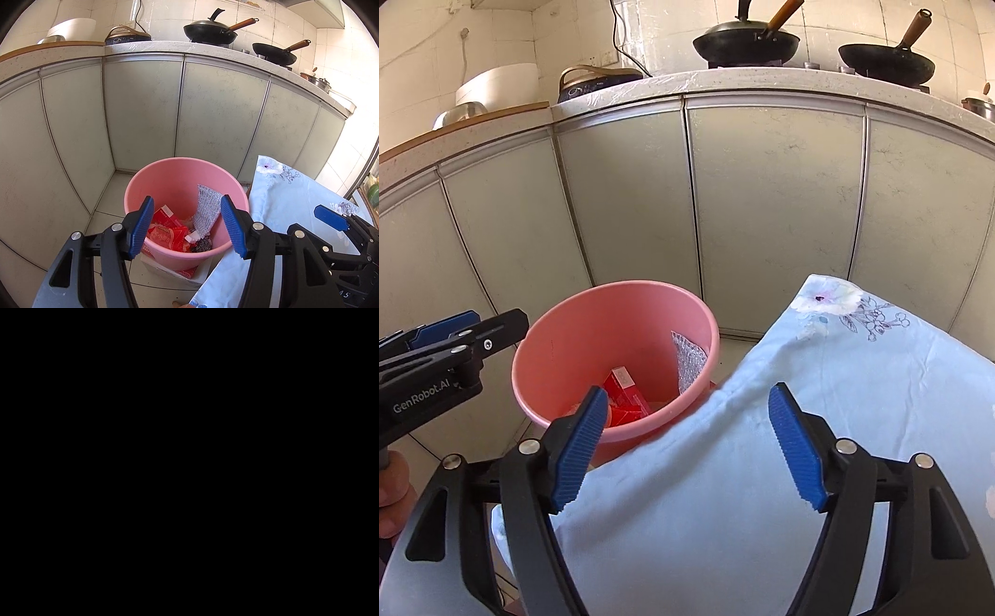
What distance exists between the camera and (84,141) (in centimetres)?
50.9

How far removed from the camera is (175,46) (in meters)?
0.481

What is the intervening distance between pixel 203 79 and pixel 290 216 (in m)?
0.582

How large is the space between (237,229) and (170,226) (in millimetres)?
302

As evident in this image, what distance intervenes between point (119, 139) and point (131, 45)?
0.492 m

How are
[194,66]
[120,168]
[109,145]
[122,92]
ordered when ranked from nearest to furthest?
[194,66] < [122,92] < [109,145] < [120,168]

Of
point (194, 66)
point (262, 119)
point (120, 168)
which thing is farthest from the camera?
point (120, 168)

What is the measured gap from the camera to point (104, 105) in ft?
2.058

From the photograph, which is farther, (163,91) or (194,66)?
(163,91)

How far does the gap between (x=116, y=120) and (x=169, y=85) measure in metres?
0.327

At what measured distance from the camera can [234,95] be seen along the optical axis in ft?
2.002

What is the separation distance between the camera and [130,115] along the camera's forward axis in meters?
0.669

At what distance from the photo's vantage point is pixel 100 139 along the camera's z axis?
0.654 metres

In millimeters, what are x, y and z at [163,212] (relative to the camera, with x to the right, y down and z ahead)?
(-64, 146, 347)

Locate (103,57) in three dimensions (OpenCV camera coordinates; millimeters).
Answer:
(-393, -451, 484)

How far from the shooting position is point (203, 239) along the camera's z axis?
33.3 cm

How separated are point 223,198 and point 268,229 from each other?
0.050 m

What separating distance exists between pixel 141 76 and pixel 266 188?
62.9 cm

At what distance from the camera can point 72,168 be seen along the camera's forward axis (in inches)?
17.18

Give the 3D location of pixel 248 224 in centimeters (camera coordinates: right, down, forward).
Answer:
(3.6, 4.3, 7.8)

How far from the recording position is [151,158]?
2.675 ft

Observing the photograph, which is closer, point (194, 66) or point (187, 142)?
point (194, 66)

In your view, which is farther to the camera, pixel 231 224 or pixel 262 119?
pixel 262 119
